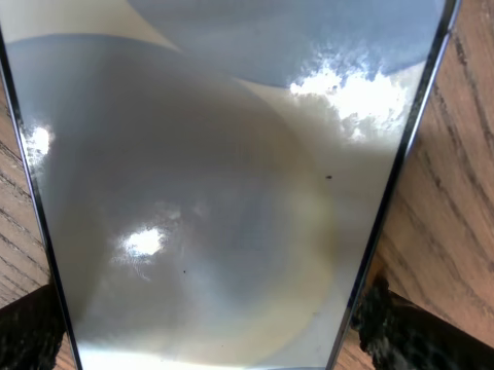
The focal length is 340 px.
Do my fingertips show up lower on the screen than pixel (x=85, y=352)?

no

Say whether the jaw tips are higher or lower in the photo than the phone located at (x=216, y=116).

lower

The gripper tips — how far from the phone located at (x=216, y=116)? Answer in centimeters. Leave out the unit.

5.5

